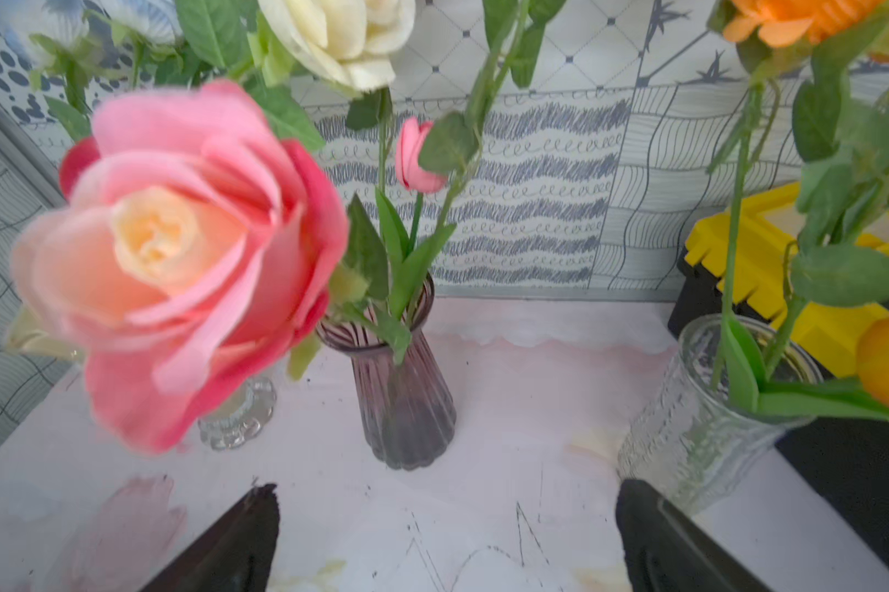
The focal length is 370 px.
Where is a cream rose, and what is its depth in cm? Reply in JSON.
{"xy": [340, 16], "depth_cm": 15.1}
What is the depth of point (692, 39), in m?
0.350
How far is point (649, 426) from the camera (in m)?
0.308
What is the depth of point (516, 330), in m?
0.518
